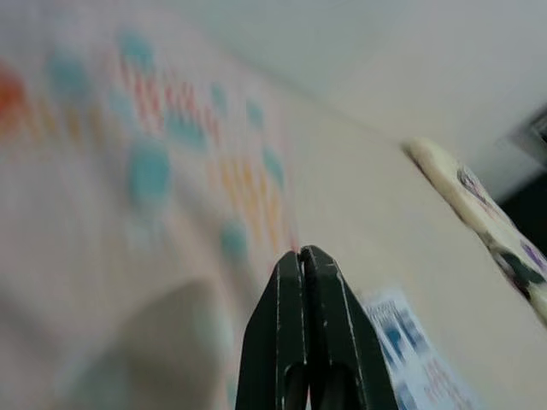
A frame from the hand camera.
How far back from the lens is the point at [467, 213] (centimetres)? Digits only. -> 99.0
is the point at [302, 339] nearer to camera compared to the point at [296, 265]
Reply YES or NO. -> YES
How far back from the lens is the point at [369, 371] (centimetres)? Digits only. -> 6.6
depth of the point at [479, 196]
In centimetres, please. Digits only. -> 112.4
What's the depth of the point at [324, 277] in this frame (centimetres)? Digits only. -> 8.7
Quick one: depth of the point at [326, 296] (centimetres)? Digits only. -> 8.0
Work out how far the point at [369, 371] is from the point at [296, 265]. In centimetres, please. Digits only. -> 3.5
